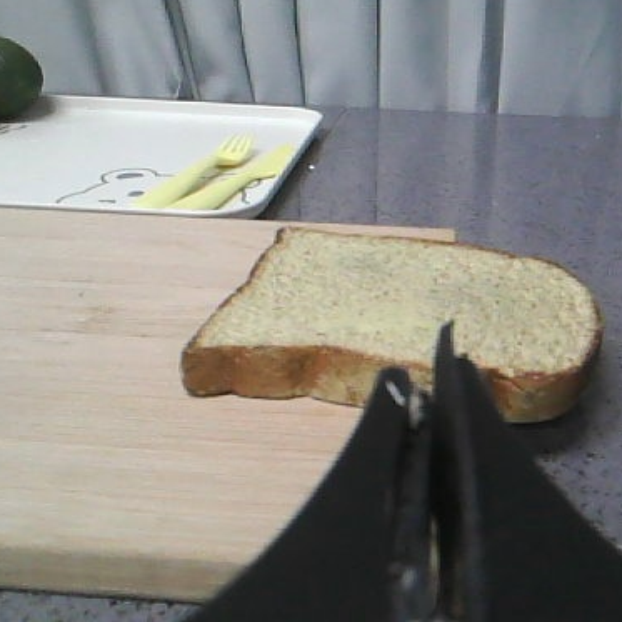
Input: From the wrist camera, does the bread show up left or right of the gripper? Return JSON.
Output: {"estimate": "left"}
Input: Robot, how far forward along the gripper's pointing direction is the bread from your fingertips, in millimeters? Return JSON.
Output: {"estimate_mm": 175}
